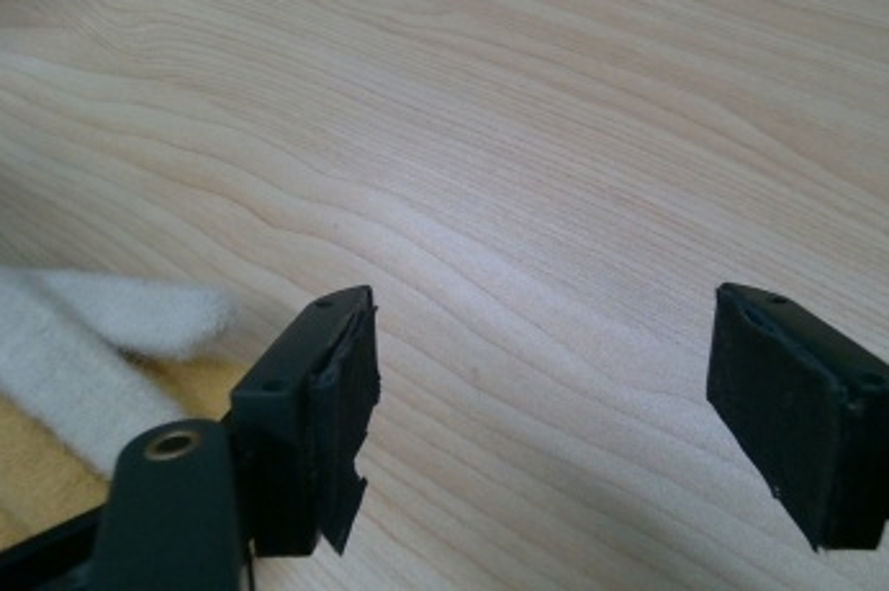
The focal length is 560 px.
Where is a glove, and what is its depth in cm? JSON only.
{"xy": [47, 322], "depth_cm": 16.2}
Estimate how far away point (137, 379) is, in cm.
15.9
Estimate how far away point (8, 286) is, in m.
0.17
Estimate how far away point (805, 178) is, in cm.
18.6
